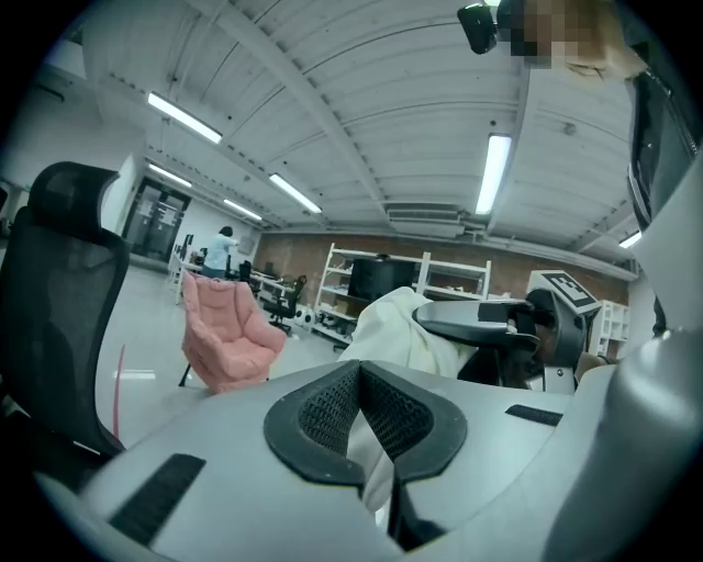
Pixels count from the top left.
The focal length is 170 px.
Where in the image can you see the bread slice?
I can't tell, because I don't see any bread slice.
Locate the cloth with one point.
x=398, y=326
